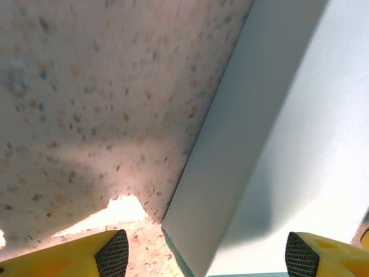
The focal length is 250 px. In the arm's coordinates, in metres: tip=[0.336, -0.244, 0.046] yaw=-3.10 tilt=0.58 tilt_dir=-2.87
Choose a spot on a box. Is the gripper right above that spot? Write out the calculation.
Box: pixel (299, 127)
Going straight down, the gripper lands at: (207, 243)
Offset right in the image ≈ 0.034 m
Offset up in the image ≈ 0.042 m
Image right, in the arm's axes = (cos(yaw), sin(yaw)) = (cos(-3.10), sin(-3.10)) = (-0.999, -0.042)
Image up, in the arm's axes = (-sin(yaw), cos(yaw)) = (0.042, -0.999)
Move = offset right × image right + offset up × image up = 0.034 × (-0.999, -0.042) + 0.042 × (0.042, -0.999) = (-0.032, -0.043) m
New position = tip + move = (0.336, -0.244) + (-0.032, -0.043) = (0.304, -0.287) m
Distance to move = √((-0.032)² + (-0.043)²) = 0.054 m
Lined up (within 0.02 m)? 0.054 ≥ 0.02, so no
